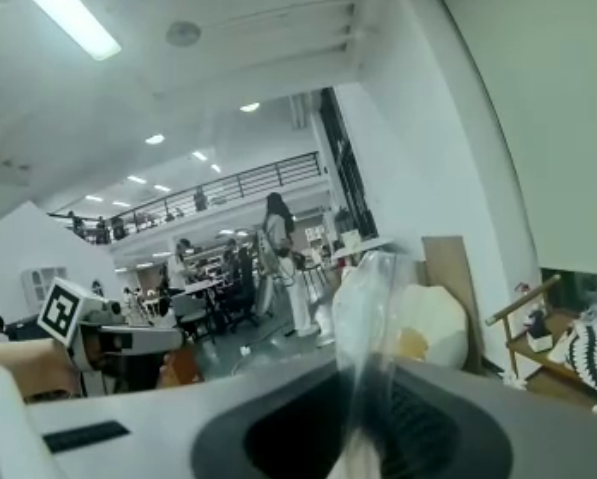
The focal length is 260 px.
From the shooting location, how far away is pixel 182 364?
7.224 ft

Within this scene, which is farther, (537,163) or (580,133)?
(537,163)

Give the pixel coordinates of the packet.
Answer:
(359, 308)

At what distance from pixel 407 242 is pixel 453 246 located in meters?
0.948

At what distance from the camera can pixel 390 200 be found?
2.661 m

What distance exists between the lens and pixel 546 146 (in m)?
0.774

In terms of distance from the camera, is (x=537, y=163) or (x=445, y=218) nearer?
(x=537, y=163)

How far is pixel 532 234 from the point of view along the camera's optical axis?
3.322ft

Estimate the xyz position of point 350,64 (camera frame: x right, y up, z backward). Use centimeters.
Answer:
(43.8, 172.2, -223.3)

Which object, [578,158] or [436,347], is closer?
[578,158]

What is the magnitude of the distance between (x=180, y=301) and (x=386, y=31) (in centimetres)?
387.9

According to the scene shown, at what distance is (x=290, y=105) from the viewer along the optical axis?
498.5 centimetres

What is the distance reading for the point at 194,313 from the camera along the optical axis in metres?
3.613

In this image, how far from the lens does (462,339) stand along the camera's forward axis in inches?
55.15

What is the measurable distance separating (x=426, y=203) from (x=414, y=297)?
0.768m

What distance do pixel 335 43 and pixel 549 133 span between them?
2110 mm

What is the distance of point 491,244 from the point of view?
1.115m

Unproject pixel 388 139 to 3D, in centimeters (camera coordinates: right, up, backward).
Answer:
(79.5, 92.1, -218.8)
